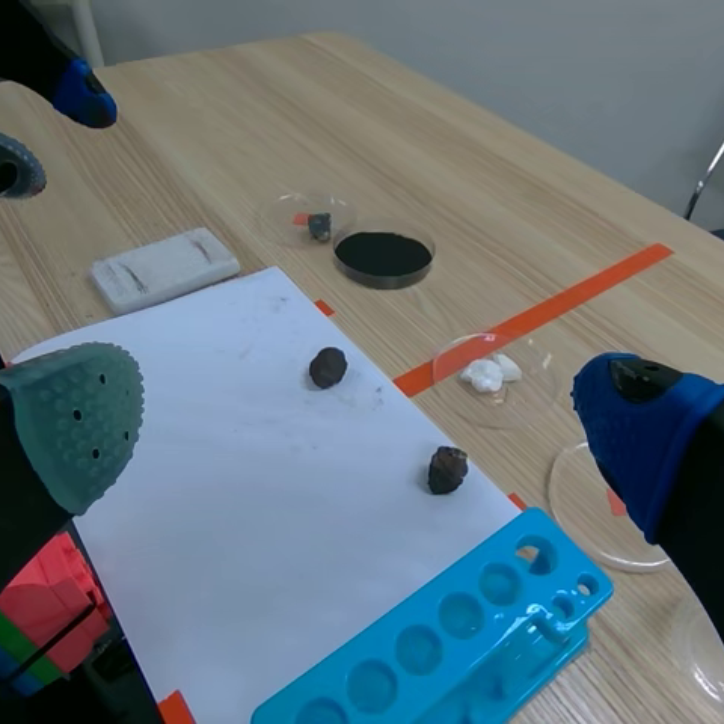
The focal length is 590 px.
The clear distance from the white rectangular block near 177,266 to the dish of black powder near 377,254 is 0.083 m.
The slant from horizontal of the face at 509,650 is 71 degrees.
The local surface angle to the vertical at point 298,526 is 90 degrees.
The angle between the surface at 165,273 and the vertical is 87 degrees.
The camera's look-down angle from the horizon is 47 degrees.
